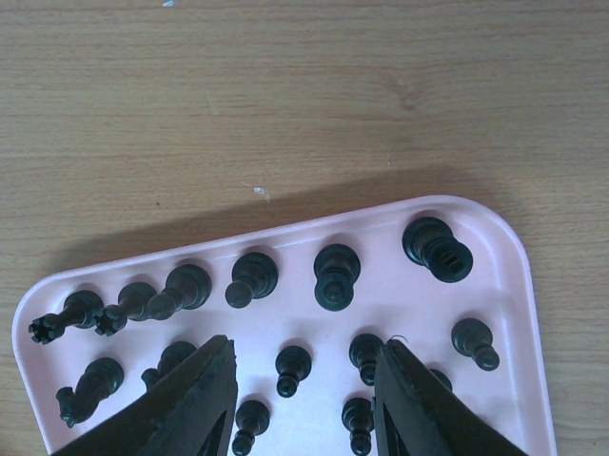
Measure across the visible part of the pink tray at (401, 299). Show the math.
Actual span ≈ 21.8 cm
Opposite edges: (13, 325), (537, 325)
Apparent span = 537 − 13 = 524 px
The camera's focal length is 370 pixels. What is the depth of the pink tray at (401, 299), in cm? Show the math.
Distance from the camera = focal length × actual span / apparent span = 370 × 21.8 / 524 = 15.4 cm
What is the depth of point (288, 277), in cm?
15.9
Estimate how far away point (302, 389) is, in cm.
16.6
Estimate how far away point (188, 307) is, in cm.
16.0
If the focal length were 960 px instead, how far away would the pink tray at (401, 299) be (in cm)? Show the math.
Distance from the camera = focal length × actual span / apparent span = 960 × 21.8 / 524 = 39.9 cm
